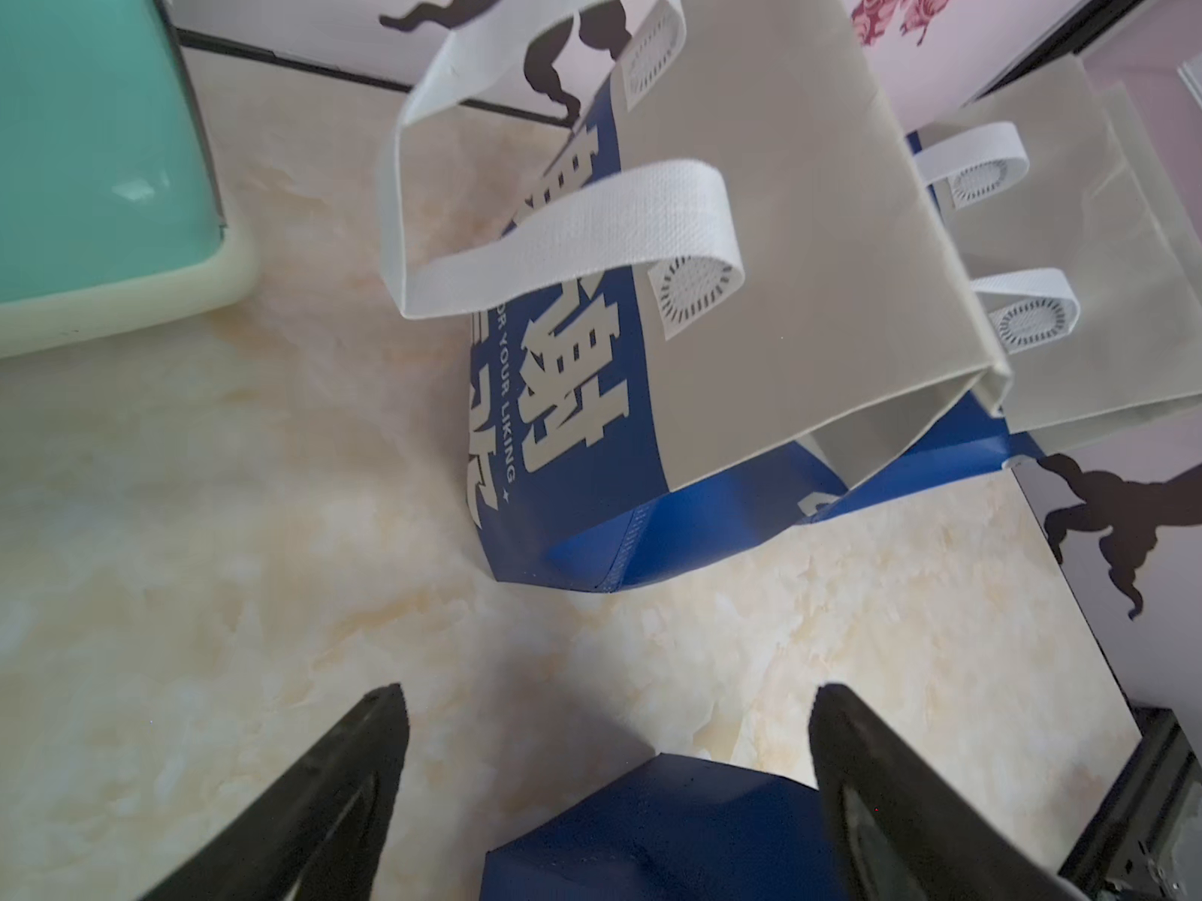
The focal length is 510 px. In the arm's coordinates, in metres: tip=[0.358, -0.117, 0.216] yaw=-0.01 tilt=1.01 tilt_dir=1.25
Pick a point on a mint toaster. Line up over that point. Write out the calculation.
Mint toaster: pixel (58, 230)
Going straight down, the gripper lands at: (427, 709)
Error right in the picture ~ -0.173 m
Error up in the picture ~ 0.153 m
Picture right, in the arm's axes = (cos(yaw), sin(yaw)) = (cos(-0.01), sin(-0.01)) = (1.000, -0.010)
Picture up, in the arm's axes = (-sin(yaw), cos(yaw)) = (0.010, 1.000)
Move = error right * picture right + error up * picture up = -0.173 * (1.000, -0.010) + 0.153 * (0.010, 1.000) = (-0.171, 0.155) m
Goal = tip + move = (0.358, -0.117) + (-0.171, 0.155) = (0.187, 0.038) m
Distance to move = sqrt((-0.171)**2 + 0.155**2) = 0.231 m
Lined up before moving (within 0.02 m)? 0.231 >= 0.02, so no
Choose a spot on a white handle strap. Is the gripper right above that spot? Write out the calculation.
White handle strap: pixel (980, 161)
Going straight down, the gripper lands at: (427, 709)
Error right in the picture ~ 0.221 m
Error up in the picture ~ 0.252 m
Picture right, in the arm's axes = (cos(yaw), sin(yaw)) = (cos(-0.01), sin(-0.01)) = (1.000, -0.010)
Picture up, in the arm's axes = (-sin(yaw), cos(yaw)) = (0.010, 1.000)
Move = error right * picture right + error up * picture up = 0.221 * (1.000, -0.010) + 0.252 * (0.010, 1.000) = (0.224, 0.250) m
Goal = tip + move = (0.358, -0.117) + (0.224, 0.250) = (0.582, 0.133) m
Distance to move = sqrt(0.224**2 + 0.250**2) = 0.336 m
Lined up (within 0.02 m)? 0.336 >= 0.02, so no
